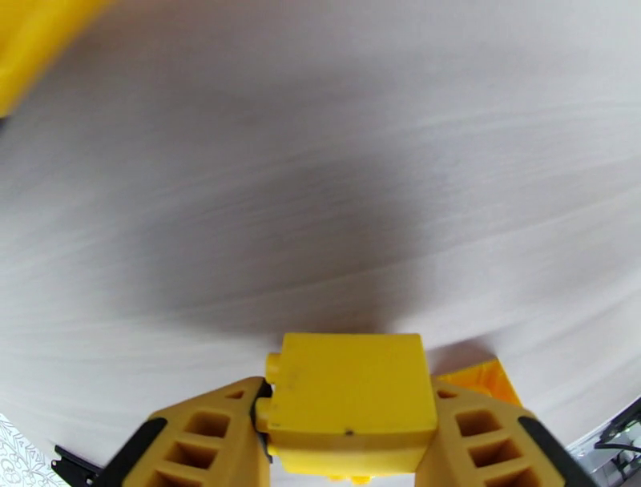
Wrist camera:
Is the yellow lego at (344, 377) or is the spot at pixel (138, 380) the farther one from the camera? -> the spot at pixel (138, 380)
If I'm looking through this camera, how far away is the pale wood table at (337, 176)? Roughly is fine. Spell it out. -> eighty millimetres
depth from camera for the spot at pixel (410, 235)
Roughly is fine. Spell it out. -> eighty-nine millimetres
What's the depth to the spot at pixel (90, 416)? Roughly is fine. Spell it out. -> one hundred twenty-eight millimetres
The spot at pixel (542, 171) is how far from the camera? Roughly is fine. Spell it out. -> eighty-three millimetres
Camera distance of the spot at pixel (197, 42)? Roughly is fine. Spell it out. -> sixty-two millimetres
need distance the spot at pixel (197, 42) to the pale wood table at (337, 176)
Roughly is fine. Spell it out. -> forty-seven millimetres
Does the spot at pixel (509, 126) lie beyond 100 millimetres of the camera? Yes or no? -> no
